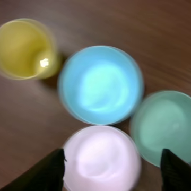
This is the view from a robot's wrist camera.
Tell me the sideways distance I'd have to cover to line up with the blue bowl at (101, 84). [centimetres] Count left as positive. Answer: 2.2
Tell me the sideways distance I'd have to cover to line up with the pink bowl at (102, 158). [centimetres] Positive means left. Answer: 2.0
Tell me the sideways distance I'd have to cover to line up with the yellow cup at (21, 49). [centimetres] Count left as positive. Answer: 13.9
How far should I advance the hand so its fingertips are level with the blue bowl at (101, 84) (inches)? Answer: 8.3
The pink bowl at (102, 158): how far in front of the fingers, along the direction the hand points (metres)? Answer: 0.153
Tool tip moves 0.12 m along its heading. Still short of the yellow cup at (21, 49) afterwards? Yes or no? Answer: Yes
